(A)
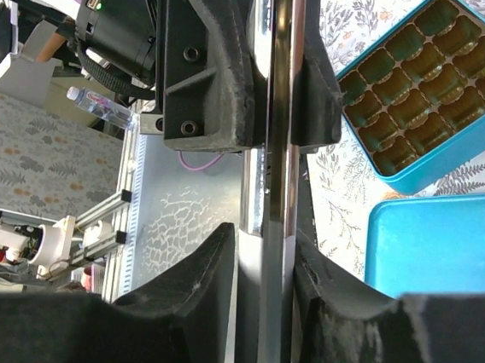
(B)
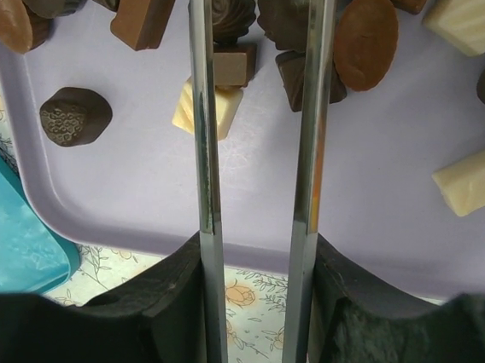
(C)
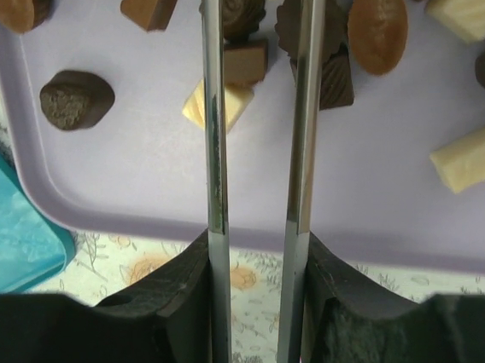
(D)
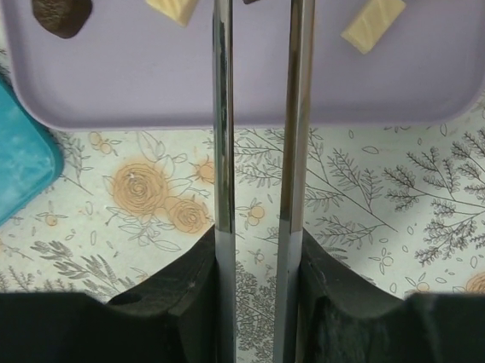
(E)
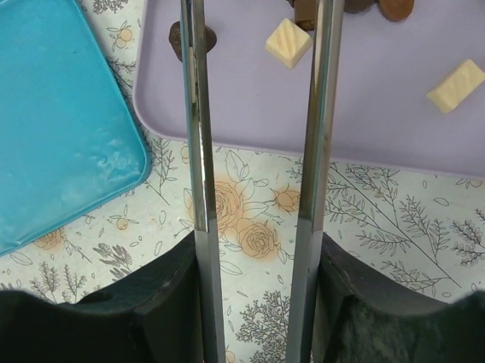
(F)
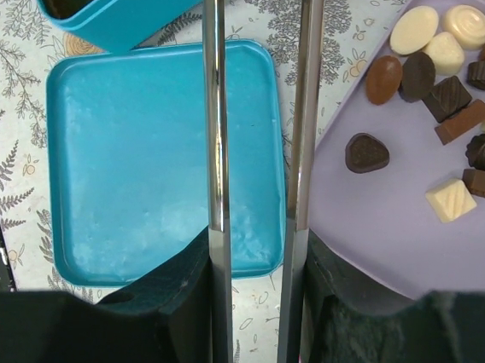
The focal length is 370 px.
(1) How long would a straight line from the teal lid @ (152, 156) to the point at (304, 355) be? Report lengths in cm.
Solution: 22.1 cm
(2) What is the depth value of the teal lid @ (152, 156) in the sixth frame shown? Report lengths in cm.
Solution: 30.1 cm
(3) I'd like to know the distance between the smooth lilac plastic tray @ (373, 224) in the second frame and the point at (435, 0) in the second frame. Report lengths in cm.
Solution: 10.7 cm
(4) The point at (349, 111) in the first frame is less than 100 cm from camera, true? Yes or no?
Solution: Yes
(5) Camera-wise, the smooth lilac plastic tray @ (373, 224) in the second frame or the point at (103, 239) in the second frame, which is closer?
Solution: The smooth lilac plastic tray @ (373, 224) in the second frame
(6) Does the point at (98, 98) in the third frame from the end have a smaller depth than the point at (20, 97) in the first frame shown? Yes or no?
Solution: Yes
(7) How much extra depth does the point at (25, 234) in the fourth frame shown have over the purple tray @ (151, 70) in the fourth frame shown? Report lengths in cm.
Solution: 4.6 cm
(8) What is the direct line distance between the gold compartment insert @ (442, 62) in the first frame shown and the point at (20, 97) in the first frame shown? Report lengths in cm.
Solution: 242.8 cm
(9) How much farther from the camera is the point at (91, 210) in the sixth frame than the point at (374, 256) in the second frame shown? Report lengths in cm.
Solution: 10.6 cm
